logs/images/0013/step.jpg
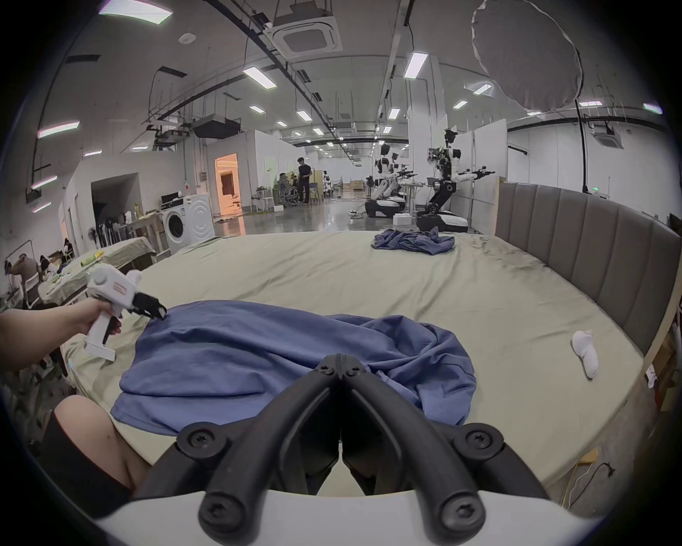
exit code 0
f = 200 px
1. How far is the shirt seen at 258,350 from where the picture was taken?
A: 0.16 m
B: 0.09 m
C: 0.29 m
C
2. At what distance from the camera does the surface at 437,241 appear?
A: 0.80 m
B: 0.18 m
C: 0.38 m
A
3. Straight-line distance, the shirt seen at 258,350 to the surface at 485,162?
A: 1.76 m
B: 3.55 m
B
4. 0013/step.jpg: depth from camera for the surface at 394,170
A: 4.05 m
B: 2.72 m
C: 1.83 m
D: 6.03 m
A
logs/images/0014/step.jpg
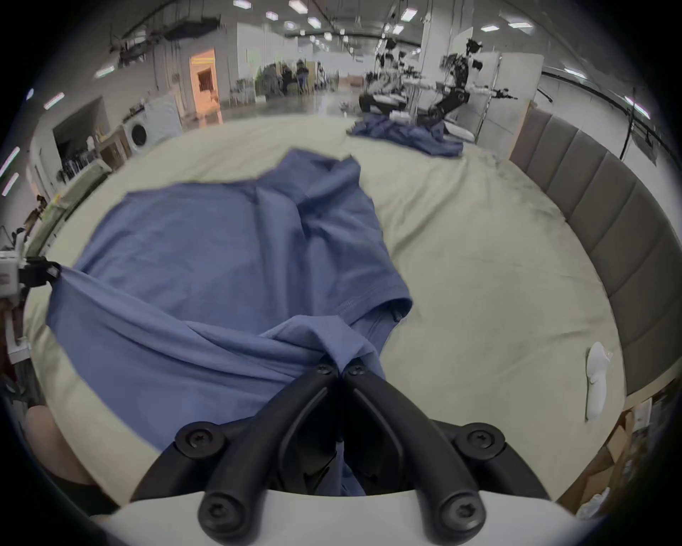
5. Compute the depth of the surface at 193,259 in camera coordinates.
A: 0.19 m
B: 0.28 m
A
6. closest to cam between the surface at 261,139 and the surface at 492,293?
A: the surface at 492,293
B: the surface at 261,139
A
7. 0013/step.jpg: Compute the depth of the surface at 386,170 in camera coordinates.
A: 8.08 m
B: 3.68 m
B
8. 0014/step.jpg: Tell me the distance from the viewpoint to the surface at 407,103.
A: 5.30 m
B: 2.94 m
B
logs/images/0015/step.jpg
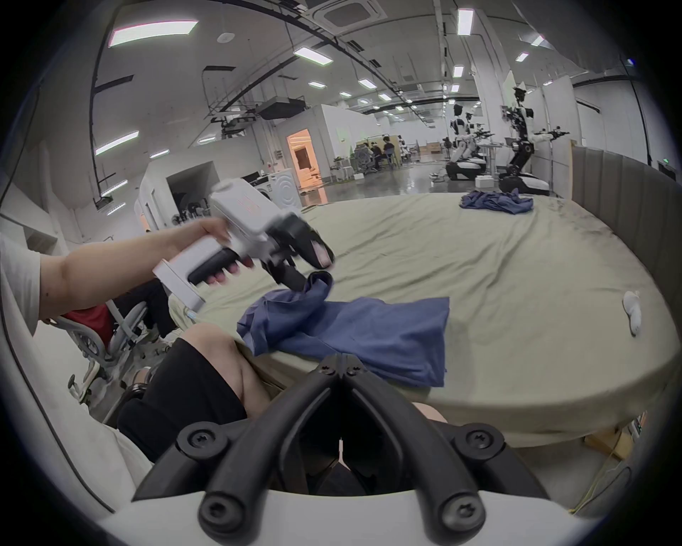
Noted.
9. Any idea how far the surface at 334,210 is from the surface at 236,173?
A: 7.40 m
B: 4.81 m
A
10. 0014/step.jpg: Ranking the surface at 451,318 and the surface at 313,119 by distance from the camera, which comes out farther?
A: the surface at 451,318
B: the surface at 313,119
B
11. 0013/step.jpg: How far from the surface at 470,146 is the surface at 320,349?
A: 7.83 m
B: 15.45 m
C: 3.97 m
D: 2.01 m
C
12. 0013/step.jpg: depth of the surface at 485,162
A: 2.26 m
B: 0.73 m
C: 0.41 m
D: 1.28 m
A
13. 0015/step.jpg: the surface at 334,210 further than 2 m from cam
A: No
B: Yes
A
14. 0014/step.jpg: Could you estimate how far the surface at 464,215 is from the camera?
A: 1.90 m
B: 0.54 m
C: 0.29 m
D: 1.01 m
C
